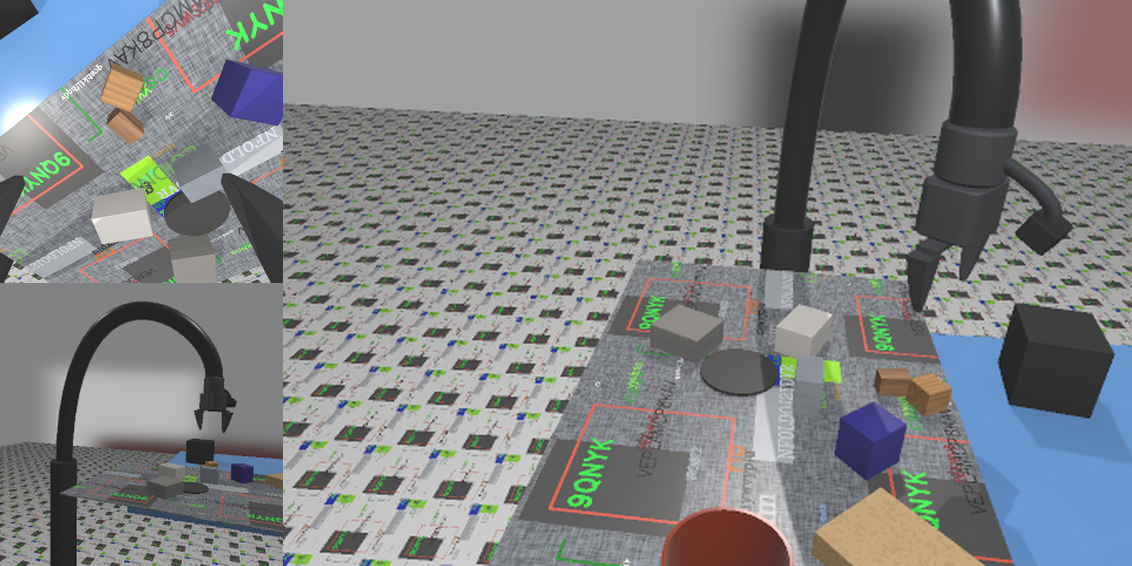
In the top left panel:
> The block located at (125, 125) vs point (84, 224): is the first one farther from the camera?
[a] No
[b] Yes
[a] No
> how far is the block located at (125, 125) from the coaster located at (196, 214) in real life
[a] 360 millimetres
[b] 718 millimetres
[c] 181 millimetres
[d] 1431 millimetres
[c] 181 millimetres
> Is distance camera to the coaster located at (196, 214) smaller than 100 millimetres?
[a] Yes
[b] No
[b] No
> Which is the more faraway one, point (39, 45) or point (206, 172)?
[a] point (39, 45)
[b] point (206, 172)
[b] point (206, 172)
> Judging from the image, how far is point (210, 125) from point (205, 92)?
[a] 26 millimetres
[b] 102 millimetres
[c] 65 millimetres
[d] 41 millimetres
[d] 41 millimetres
